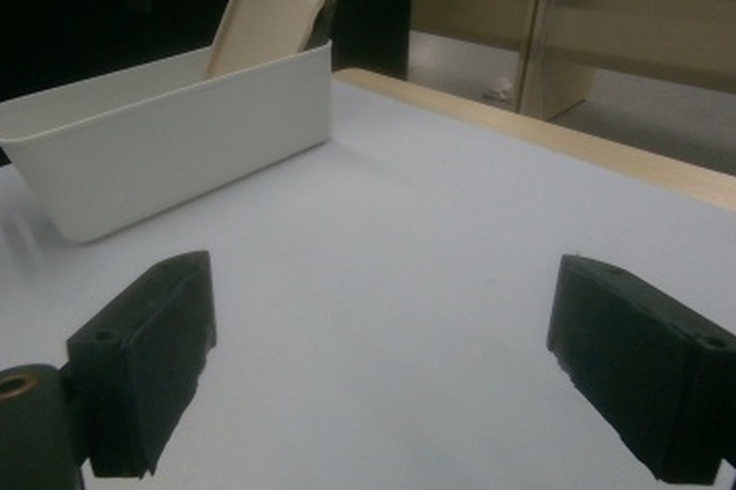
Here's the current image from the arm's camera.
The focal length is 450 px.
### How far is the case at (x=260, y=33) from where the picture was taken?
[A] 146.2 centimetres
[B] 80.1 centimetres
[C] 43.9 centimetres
[C]

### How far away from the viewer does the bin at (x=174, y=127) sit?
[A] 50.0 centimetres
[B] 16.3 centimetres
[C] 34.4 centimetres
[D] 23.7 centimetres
[C]

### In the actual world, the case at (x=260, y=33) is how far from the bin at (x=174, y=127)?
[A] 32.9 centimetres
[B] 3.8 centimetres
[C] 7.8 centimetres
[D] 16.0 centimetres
[D]

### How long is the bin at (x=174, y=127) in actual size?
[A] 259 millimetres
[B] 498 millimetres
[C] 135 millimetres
[A]

